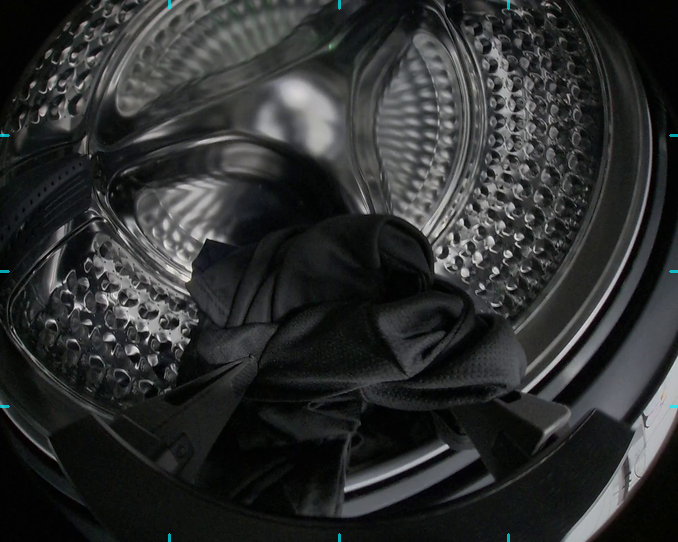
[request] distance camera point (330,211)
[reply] about 7.6 inches
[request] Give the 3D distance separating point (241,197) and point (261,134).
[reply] about 2.5 inches
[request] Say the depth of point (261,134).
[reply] about 5.4 inches
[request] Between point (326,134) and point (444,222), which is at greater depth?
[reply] point (444,222)
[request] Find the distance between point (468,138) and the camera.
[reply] about 7.9 inches
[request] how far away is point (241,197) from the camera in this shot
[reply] about 6.6 inches
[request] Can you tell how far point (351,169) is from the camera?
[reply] about 6.8 inches
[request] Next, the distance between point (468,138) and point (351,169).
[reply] about 8.2 inches
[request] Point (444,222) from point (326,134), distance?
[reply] about 8.5 inches
